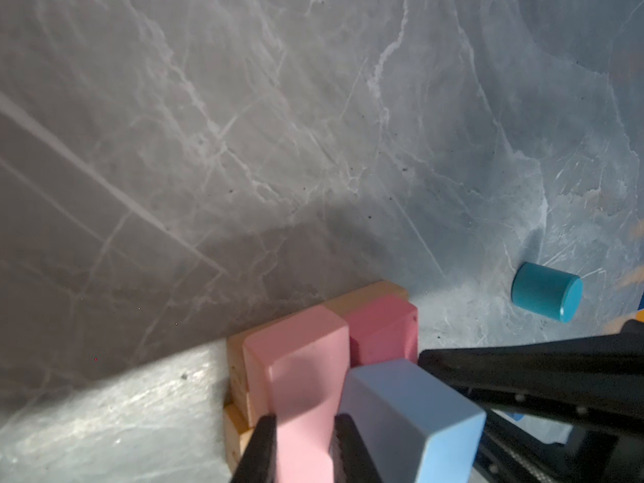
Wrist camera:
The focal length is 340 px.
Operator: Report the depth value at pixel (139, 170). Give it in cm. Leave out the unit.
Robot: 8.7
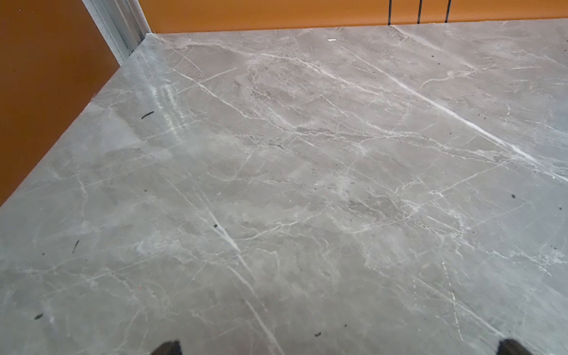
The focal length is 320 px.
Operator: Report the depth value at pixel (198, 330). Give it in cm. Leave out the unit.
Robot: 18.5
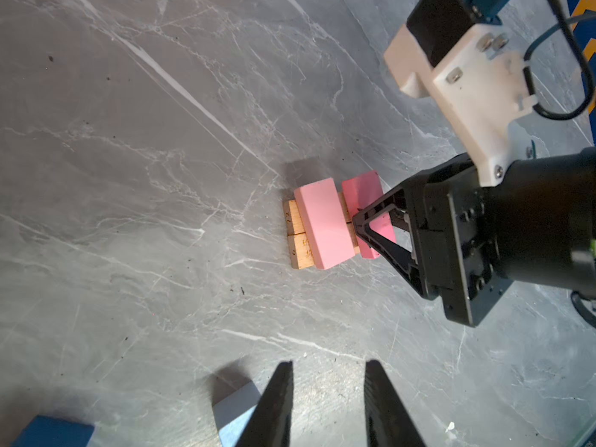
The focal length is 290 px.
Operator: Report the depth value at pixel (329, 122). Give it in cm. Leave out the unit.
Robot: 25.5
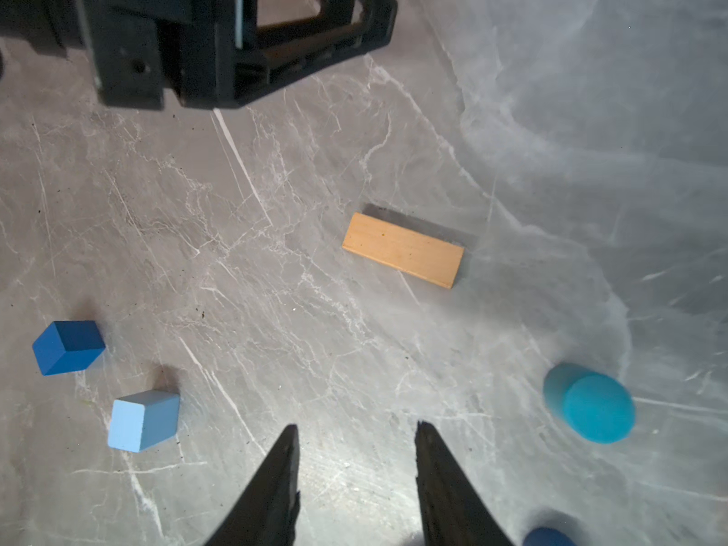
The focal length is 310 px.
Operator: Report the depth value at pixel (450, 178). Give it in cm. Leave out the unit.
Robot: 20.7
